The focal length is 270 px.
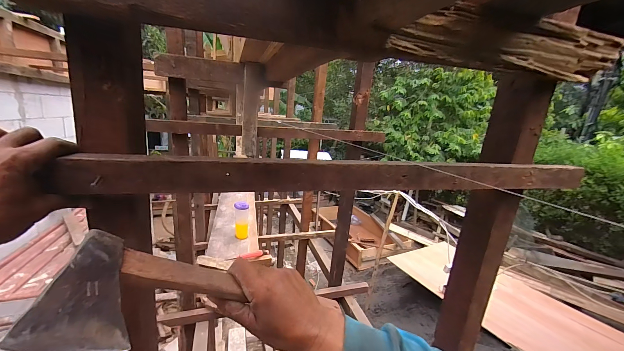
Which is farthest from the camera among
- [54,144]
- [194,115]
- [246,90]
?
[194,115]

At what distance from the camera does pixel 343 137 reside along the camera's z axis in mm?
1135

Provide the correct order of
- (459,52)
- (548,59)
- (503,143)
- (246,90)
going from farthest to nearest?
(246,90)
(503,143)
(548,59)
(459,52)

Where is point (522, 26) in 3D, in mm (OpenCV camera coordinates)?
(289, -205, 365)

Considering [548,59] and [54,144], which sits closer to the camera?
[54,144]

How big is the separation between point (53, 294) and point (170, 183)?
0.523ft

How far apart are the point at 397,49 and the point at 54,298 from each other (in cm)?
38.6

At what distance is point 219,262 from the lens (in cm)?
127.3

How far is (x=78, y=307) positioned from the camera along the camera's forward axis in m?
0.173

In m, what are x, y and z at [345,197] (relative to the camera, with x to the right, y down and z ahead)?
(0.152, 0.102, 1.210)

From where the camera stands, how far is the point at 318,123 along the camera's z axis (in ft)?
5.419

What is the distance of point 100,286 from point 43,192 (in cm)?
14.9

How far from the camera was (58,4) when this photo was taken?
0.754 ft

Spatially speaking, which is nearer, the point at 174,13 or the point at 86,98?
the point at 174,13

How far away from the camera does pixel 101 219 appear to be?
326mm

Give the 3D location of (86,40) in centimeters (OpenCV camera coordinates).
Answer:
(-22.9, -13.8, 27.0)

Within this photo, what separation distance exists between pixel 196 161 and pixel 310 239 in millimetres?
1586

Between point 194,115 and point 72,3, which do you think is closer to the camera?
point 72,3

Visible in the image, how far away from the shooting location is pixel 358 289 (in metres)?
1.337

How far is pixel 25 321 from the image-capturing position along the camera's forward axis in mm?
150

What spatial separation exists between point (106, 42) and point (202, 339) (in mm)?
1087

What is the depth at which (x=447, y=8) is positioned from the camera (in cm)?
32.8

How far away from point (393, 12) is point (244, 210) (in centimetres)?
147.8
